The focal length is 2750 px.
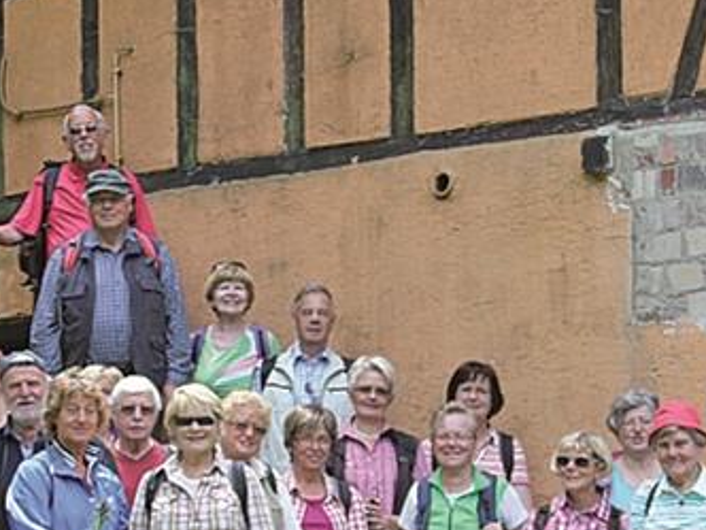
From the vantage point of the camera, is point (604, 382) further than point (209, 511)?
Yes

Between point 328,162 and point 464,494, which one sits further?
point 328,162

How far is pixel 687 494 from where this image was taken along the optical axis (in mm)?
9713

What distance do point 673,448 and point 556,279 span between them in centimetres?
225

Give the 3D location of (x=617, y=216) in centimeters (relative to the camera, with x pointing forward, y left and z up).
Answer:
(1174, -112, 21)

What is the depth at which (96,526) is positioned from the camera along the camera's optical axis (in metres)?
9.16

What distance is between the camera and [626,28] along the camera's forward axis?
38.6 ft

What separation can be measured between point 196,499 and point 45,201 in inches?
134

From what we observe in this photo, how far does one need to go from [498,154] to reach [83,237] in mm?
1857

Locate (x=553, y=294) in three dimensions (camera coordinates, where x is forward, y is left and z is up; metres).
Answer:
(11.83, -0.86, -0.13)

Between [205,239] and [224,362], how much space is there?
1558 millimetres

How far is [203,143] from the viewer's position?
42.6 ft

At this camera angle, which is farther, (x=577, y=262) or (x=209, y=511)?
(x=577, y=262)

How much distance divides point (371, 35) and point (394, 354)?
1.47 m

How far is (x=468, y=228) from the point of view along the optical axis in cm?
1209

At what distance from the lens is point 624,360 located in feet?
38.1

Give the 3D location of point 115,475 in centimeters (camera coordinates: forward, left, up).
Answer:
(949, 82, -73)

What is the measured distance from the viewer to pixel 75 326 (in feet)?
37.7

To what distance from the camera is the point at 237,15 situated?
42.4ft

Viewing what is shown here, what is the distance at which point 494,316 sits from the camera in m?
12.0

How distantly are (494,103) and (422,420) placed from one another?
1.43 meters
